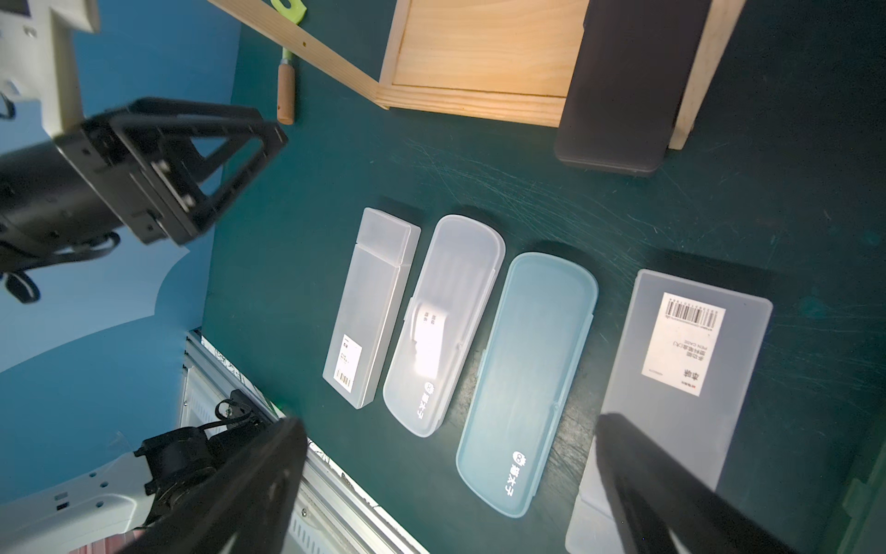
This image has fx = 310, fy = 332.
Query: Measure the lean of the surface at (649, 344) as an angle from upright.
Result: about 87°
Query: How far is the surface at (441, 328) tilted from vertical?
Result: about 88°
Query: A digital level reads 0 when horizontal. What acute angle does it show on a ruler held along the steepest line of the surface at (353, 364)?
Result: about 2°
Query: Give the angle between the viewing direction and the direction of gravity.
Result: about 31°
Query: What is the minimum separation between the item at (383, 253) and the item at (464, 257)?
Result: about 1.7 centimeters
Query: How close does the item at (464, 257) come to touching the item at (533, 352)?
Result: about 1.2 centimeters
